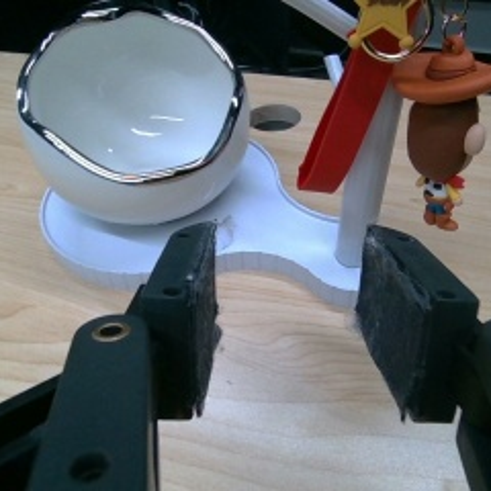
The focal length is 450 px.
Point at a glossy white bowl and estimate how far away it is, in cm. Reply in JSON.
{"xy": [134, 111], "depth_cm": 31.2}
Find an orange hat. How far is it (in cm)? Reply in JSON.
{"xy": [438, 76], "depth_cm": 15.2}
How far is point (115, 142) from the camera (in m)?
0.30
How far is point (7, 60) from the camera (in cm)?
54.8
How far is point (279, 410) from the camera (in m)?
0.21
